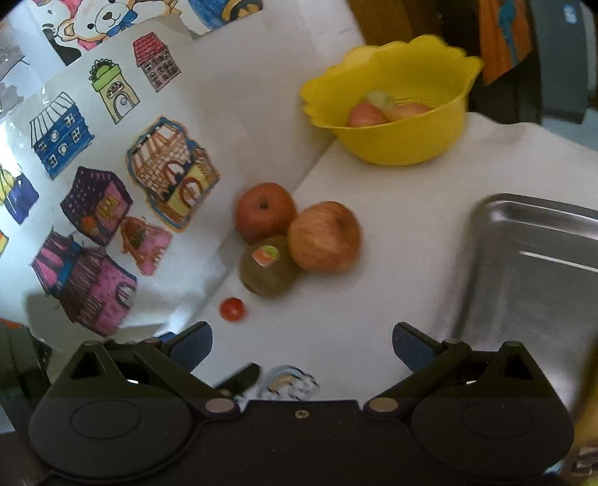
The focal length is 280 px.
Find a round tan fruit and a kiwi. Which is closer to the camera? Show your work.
Round tan fruit: at (324, 237), depth ≈ 22.2 cm
Kiwi: at (268, 270), depth ≈ 24.9 cm
Depths: 22.2 < 24.9
Closer: round tan fruit
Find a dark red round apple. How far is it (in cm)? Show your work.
Position in the image: (266, 209)
Edges: (235, 220), (294, 202)
Span in the image = √((294 - 235)² + (220 - 202)²) = 62 px
Physical span ≈ 6.9 cm
Distance from the camera = focal length · physical span / span in the image = 280 · 6.9 / 62 = 31.2 cm
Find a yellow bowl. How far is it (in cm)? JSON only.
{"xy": [426, 71], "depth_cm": 28.8}
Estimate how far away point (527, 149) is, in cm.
23.9
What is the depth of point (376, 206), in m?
0.294
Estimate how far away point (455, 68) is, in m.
0.239
